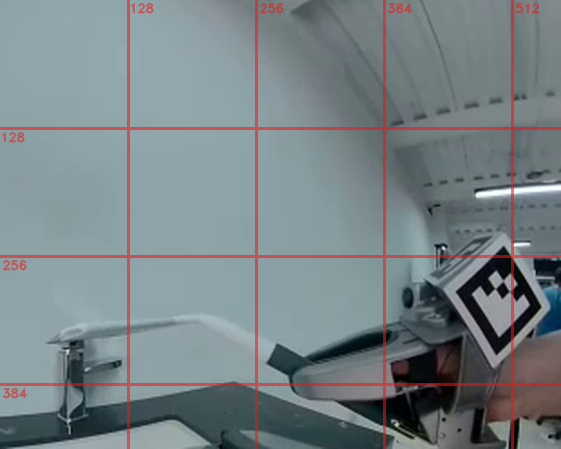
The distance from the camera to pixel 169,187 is 70.8 cm.
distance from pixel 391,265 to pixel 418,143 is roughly 155.9 cm
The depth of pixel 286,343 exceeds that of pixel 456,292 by 82.6 cm.
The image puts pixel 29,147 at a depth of 43.8 cm.
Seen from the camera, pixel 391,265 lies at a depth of 223.8 cm.
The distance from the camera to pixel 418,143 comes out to 302.3 cm.
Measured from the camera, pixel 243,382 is 78.9 cm away.
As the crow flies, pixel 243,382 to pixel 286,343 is 26.0 cm.
